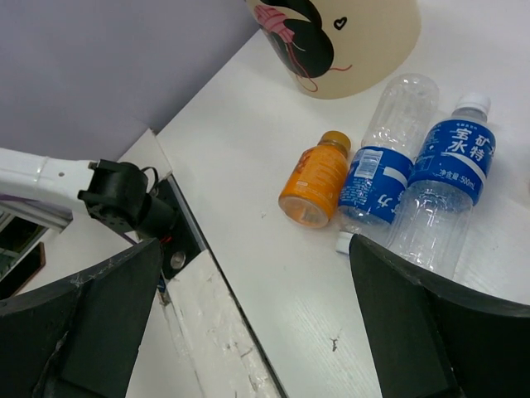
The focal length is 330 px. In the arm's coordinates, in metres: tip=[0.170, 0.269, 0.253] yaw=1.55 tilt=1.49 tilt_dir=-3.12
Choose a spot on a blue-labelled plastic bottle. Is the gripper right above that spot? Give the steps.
Blue-labelled plastic bottle: at (451, 167)
Going straight down, the gripper lands at: (384, 337)
Offset right in the image ≈ 0.102 m
Offset up in the image ≈ 0.115 m
Image right, in the arm's axes = (cos(yaw), sin(yaw)) = (cos(1.55), sin(1.55)) = (0.021, 1.000)
Image up, in the arm's axes = (-sin(yaw), cos(yaw)) = (-1.000, 0.021)
Move = offset right × image right + offset up × image up = 0.102 × (0.021, 1.000) + 0.115 × (-1.000, 0.021) = (-0.113, 0.104) m
Goal = tip + move = (0.170, 0.269) + (-0.113, 0.104) = (0.057, 0.373) m
Length of the move = √((-0.113)² + 0.104²) = 0.154 m
Lined up (within 0.02 m)? 0.154 ≥ 0.02, so no
